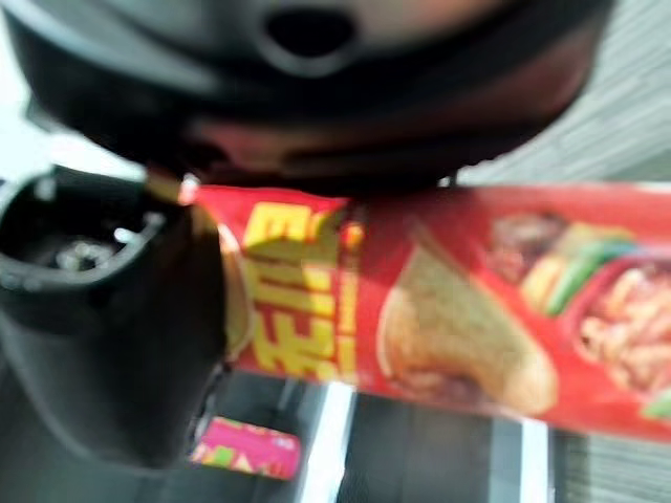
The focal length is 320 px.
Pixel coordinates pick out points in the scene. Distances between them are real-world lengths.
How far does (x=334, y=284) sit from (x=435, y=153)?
0.126 feet

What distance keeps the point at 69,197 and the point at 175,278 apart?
0.026m

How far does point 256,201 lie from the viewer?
0.086m

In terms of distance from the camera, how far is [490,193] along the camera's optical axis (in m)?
0.079

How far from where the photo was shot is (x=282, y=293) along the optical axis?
80mm

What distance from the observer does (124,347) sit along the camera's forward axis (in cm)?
6.4

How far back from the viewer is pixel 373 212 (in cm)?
8.3

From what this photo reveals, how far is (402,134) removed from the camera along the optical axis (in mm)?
63

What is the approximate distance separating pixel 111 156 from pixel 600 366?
0.374ft

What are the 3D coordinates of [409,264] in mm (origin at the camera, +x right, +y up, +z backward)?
(19, -1, -78)

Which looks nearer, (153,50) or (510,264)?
(153,50)

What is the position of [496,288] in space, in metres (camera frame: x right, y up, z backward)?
(0.039, -0.006, -0.075)

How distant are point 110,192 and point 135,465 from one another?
0.212ft

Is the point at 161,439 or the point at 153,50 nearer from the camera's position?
the point at 153,50

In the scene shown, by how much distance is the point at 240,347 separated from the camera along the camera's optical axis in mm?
83

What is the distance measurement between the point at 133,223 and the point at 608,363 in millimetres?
108

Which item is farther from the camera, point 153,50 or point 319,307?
point 319,307

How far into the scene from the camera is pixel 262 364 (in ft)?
0.269

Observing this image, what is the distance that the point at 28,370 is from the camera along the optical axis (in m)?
0.068

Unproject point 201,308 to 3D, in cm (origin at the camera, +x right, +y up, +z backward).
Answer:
(-3.3, -1.2, -7.9)

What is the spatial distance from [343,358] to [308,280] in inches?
1.01
